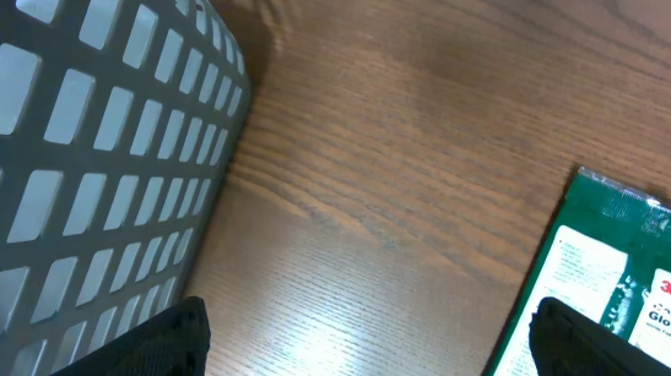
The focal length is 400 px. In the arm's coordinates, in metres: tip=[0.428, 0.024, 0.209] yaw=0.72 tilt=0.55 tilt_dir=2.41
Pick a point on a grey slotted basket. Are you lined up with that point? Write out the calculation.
Grey slotted basket: pixel (113, 93)
Where the gripper would land: (386, 245)
Gap right in the image: about -0.104 m
Gap up in the image: about 0.071 m
Image right, in the arm's axes = (cos(yaw), sin(yaw)) = (cos(0.72), sin(0.72)) = (0.752, 0.659)
Image up, in the arm's axes = (-sin(yaw), cos(yaw)) = (-0.659, 0.752)
Move = gap right * image right + gap up * image up = -0.104 * (0.752, 0.659) + 0.071 * (-0.659, 0.752) = (-0.125, -0.015) m
Goal = tip + move = (0.428, 0.024) + (-0.125, -0.015) = (0.303, 0.009) m
Distance to move = sqrt((-0.125)^2 + (-0.015)^2) = 0.126 m
Lined up (within 0.02 m)? 0.126 >= 0.02, so no
